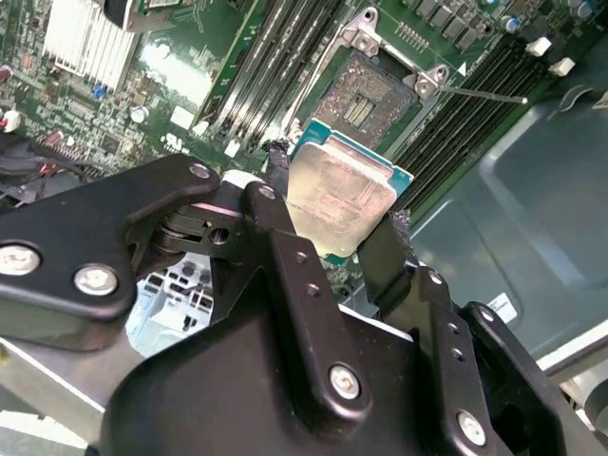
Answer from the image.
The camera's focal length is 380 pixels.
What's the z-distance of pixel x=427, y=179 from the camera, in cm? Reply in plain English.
The distance from the camera to pixel x=427, y=179 is 26.9 centimetres.

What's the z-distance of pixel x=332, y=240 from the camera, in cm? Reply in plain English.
The distance from the camera to pixel x=332, y=240 is 15.6 centimetres.

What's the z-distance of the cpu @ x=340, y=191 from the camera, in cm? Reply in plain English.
The distance from the camera to the cpu @ x=340, y=191 is 14.2 centimetres.

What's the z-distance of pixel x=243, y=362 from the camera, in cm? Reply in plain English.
The distance from the camera to pixel x=243, y=362 is 6.3 centimetres.

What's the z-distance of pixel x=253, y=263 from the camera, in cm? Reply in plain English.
The distance from the camera to pixel x=253, y=263 is 9.2 centimetres.

